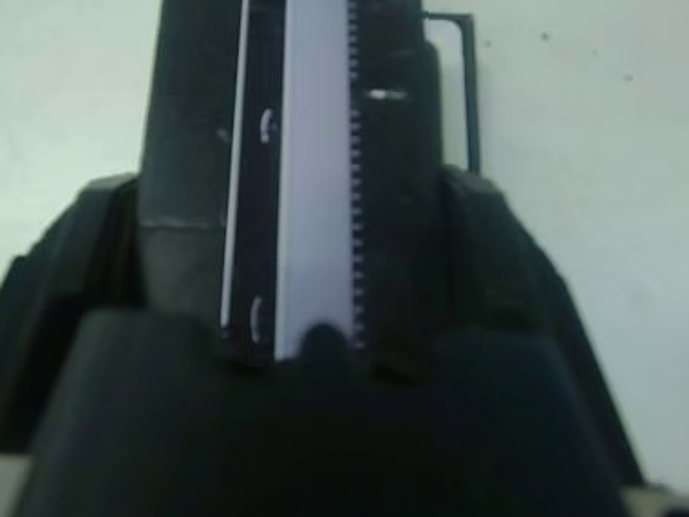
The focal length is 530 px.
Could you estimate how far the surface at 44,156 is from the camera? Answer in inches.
6.8 in
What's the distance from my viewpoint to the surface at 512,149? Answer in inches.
7.4 in
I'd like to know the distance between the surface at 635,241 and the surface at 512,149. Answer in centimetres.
4.9 cm
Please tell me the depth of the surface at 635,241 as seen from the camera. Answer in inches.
7.3 in
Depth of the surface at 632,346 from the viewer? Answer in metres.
0.179 m
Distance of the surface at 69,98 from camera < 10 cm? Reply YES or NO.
NO
